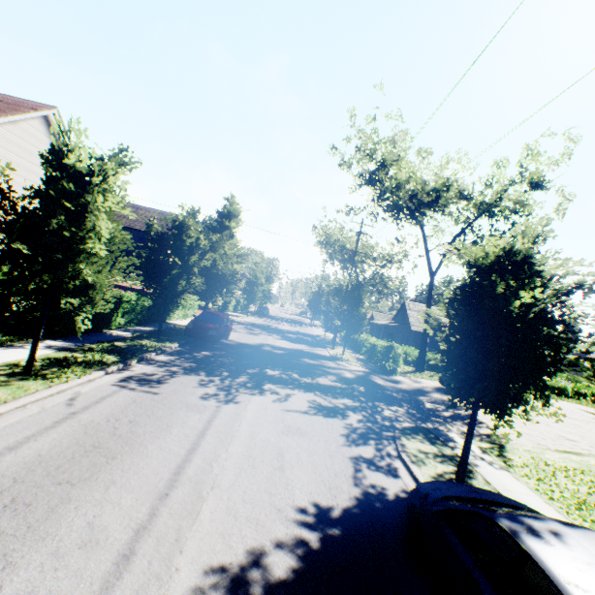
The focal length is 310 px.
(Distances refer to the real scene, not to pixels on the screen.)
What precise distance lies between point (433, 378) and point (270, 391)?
1630cm

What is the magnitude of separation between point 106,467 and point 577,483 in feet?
40.2

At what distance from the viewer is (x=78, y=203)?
737 centimetres

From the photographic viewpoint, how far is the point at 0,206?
264 inches

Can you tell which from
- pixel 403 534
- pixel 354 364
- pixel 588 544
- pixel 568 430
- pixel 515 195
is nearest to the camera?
pixel 588 544

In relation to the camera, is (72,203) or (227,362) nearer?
(72,203)

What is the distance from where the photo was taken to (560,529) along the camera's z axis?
3.43m

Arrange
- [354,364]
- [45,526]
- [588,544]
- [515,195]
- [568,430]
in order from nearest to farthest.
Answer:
[588,544] → [45,526] → [568,430] → [354,364] → [515,195]

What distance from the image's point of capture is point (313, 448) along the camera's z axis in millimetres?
7754

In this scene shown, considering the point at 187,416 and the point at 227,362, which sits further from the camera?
the point at 227,362

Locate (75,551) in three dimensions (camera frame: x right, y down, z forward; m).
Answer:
(-2.59, 2.96, 3.67)

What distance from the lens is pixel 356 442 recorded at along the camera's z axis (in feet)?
28.6

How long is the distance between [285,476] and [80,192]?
7.81 meters

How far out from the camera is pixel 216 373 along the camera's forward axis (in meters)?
12.2

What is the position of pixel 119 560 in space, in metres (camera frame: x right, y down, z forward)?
(-2.08, 3.08, 3.68)

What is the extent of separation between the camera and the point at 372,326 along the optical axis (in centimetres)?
6213

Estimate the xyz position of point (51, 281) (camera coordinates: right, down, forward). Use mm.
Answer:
(-5800, -375, 7364)

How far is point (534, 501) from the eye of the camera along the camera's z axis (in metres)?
7.43

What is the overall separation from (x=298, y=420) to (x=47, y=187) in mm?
8758

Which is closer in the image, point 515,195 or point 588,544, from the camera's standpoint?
point 588,544

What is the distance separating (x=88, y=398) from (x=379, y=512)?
7.02 m

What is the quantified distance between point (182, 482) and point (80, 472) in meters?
1.57

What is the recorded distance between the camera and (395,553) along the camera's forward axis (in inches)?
190
